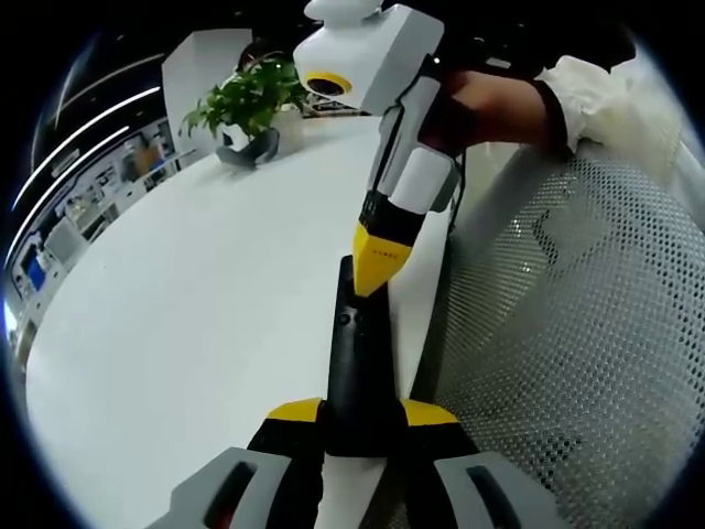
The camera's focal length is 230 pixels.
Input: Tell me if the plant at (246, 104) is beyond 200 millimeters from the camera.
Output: Yes.
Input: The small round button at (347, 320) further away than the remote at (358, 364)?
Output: Yes.
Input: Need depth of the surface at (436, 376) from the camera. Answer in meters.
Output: 0.148 meters.
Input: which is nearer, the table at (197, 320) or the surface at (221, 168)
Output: The table at (197, 320).
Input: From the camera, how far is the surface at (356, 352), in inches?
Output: 5.0 inches.
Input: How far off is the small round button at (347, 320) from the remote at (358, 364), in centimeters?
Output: 3.9 centimeters.
